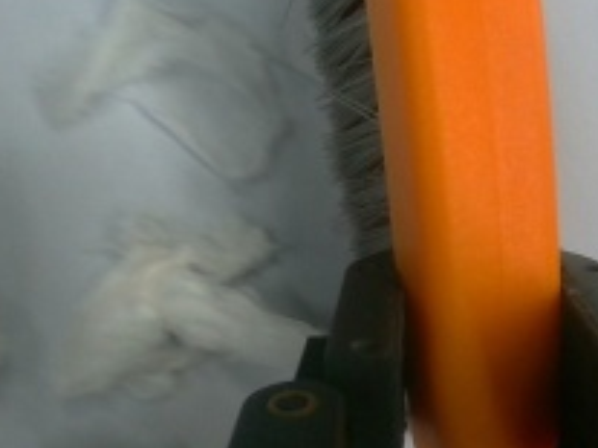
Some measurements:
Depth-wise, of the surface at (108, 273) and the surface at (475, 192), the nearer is the surface at (475, 192).
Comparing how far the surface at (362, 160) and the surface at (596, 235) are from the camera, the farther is the surface at (596, 235).
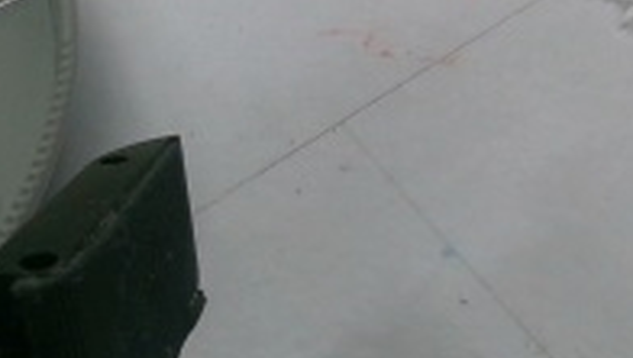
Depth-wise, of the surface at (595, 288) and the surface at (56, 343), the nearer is the surface at (56, 343).
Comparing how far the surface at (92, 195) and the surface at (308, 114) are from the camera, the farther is the surface at (308, 114).
